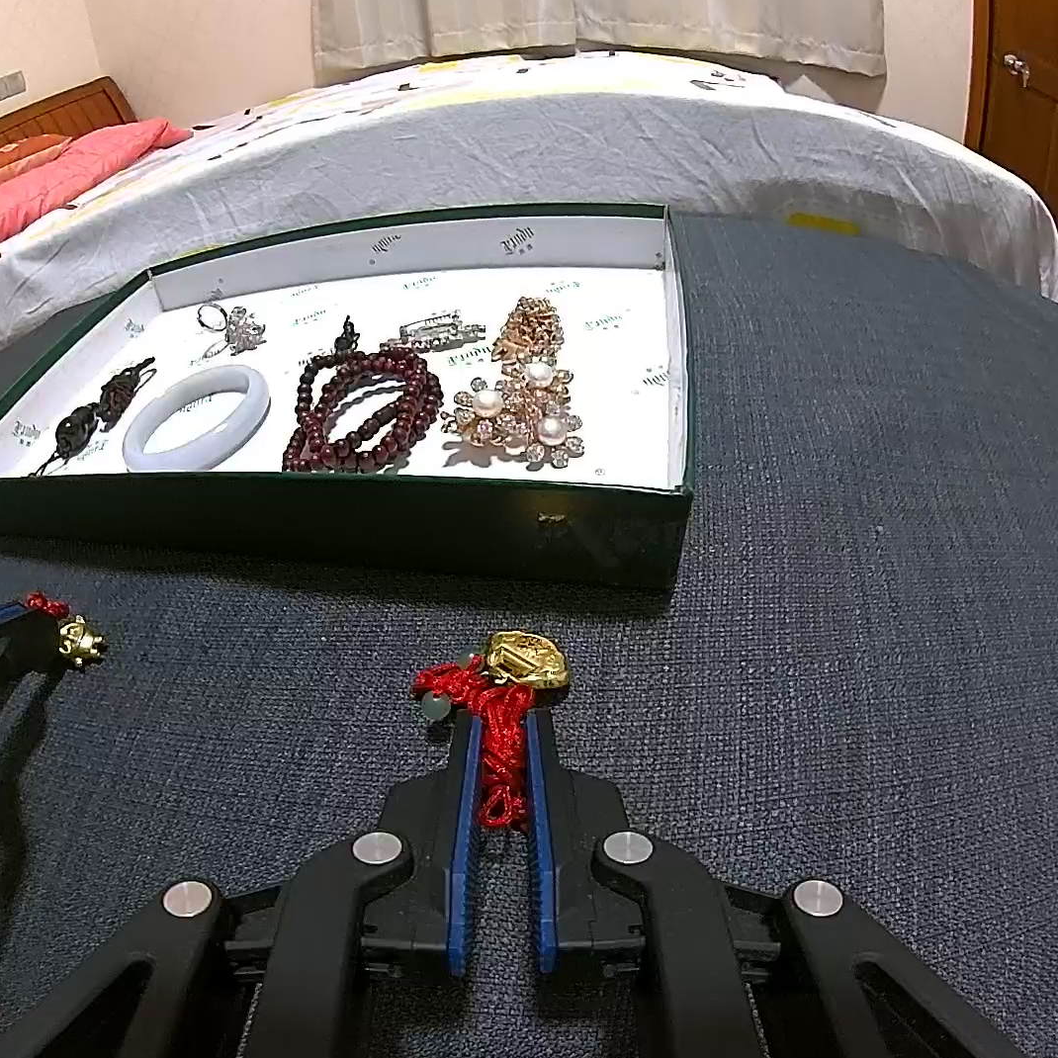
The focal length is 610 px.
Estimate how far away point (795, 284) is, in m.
0.277
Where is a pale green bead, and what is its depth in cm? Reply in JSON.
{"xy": [436, 704], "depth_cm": 13.4}
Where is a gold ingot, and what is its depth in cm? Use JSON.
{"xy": [526, 660], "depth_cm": 13.5}
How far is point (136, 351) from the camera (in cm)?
30.2
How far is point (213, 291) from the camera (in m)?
0.323
